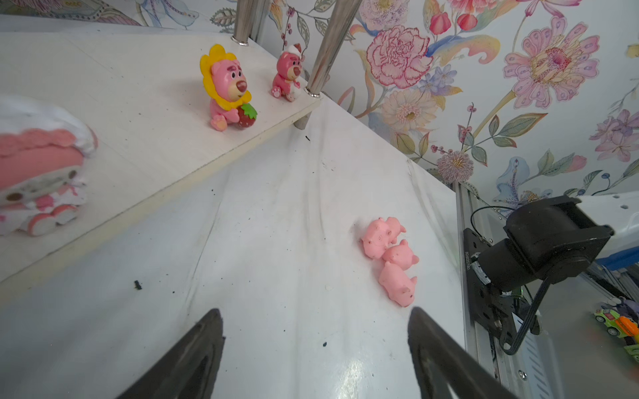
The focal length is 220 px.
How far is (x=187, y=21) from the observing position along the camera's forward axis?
0.54 metres

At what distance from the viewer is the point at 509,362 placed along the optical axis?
0.922ft

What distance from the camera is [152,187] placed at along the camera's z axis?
15.7cm

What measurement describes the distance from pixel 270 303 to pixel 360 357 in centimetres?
9.8

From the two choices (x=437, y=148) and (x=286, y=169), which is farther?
(x=437, y=148)

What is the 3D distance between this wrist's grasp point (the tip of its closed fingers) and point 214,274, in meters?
0.14

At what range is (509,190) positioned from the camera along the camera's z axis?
58.2cm

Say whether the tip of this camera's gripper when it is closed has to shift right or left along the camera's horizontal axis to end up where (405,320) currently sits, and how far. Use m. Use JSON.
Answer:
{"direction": "right", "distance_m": 0.104}

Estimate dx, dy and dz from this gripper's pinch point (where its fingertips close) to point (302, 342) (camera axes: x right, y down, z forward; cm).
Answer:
(-1.2, 7.1, 10.2)

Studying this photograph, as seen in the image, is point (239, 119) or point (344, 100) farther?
point (344, 100)

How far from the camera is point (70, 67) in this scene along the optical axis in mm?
193

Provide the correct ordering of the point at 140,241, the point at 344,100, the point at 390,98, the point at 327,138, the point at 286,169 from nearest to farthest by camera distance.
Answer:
the point at 140,241 → the point at 286,169 → the point at 327,138 → the point at 390,98 → the point at 344,100

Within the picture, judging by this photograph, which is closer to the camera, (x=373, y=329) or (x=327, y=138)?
(x=373, y=329)

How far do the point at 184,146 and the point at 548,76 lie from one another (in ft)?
2.24

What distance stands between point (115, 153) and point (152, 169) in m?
0.03

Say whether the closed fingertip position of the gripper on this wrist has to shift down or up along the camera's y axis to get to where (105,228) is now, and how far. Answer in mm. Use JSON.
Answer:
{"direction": "up", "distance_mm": 32}

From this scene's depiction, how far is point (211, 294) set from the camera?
7.48 inches

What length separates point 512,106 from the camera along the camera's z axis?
51.2 centimetres

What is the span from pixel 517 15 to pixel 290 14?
53.4cm

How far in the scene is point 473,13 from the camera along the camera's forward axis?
477 mm

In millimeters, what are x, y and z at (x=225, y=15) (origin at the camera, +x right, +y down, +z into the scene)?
(-248, -455, 613)

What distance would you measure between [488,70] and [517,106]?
0.327 feet

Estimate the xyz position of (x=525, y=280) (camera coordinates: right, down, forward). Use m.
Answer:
(0.298, 0.116, 0.318)

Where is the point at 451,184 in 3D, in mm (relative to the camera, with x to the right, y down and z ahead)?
(382, -23, 634)

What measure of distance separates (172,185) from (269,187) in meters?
0.14

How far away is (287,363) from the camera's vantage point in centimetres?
18.2

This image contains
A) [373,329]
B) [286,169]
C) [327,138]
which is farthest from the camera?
[327,138]
